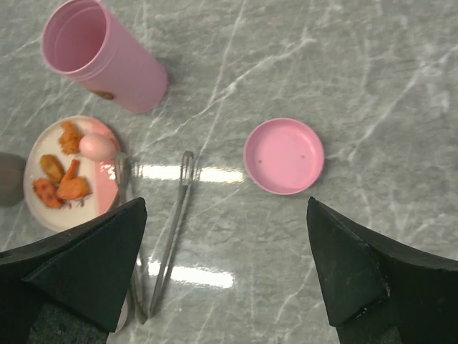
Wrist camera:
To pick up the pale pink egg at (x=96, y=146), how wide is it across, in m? 0.054 m
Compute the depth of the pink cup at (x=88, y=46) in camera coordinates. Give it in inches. 16.8 in
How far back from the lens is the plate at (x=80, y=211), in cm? 49.1 cm
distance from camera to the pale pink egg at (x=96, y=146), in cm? 45.3 cm
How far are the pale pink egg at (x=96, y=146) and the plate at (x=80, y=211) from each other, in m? 0.126 m
